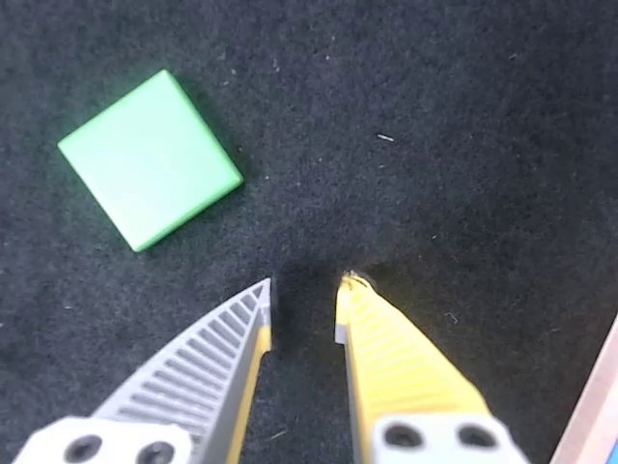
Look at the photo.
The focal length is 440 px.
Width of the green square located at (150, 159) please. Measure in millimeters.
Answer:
About 35 mm, judging by the image.
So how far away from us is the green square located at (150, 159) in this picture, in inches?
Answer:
Close to 4.5 in.
